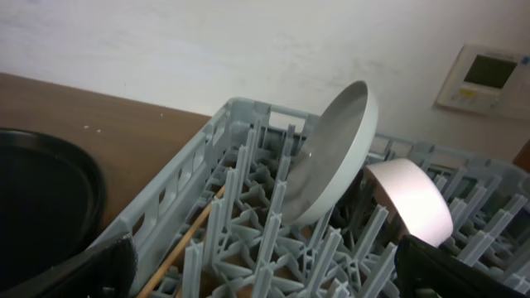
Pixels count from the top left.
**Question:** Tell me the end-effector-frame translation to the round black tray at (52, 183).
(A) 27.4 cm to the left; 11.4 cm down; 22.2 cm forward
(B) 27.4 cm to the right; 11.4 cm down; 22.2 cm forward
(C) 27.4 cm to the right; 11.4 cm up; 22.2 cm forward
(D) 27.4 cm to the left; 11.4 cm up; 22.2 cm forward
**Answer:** (A)

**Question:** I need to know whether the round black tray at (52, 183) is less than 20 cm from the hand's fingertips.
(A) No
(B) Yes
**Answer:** (A)

